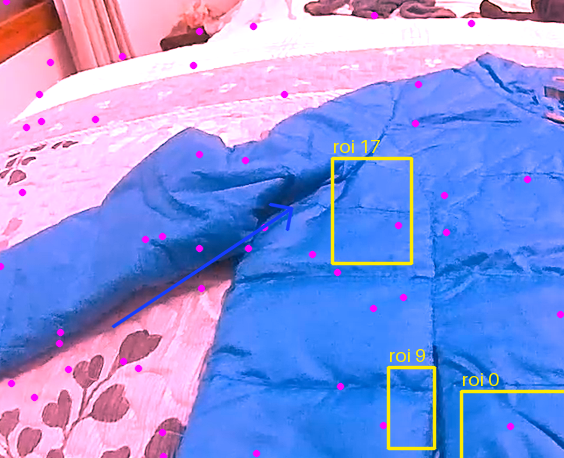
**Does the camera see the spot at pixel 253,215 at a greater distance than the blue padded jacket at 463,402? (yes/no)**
yes

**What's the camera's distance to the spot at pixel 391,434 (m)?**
0.172

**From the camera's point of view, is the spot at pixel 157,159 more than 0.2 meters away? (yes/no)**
yes

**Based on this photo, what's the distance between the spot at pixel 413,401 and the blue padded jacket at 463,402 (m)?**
0.018

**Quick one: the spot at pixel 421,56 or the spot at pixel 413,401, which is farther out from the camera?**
spot at pixel 421,56

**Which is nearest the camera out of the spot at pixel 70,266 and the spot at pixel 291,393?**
spot at pixel 291,393

